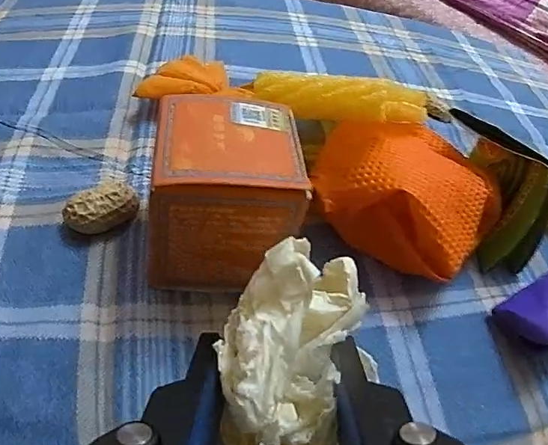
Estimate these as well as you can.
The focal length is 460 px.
[request] I want to know how far point 69,198 is from the camera. Use mm. Tell me briefly.
[reply] Roughly 171 millimetres from the viewpoint.
[request] Give me the range from the camera to point 315,355. Use mm. Tell me briefly.
[reply] About 104 millimetres from the camera.
[request] Who's closer to the camera, point 439,164 or point 360,54? Answer in a sentence.
[reply] I'd say point 439,164.
[request] How far does point 362,281 lie from the point of view of this shot, in mm? Answer in a sentence.
[reply] That's 170 millimetres.
[request] What depth would a depth sensor at the camera report for point 511,324, in mm? Tell me briefly.
[reply] Close to 158 millimetres.
[request] I need the actual distance from point 362,281 to point 511,324, not the on-screen one. Use mm. Tell me briefly.
[reply] Close to 62 millimetres.
[request] Compute the depth of point 218,361 in camera coordinates. Use mm. Tell me briefly.
[reply] 103 millimetres from the camera.
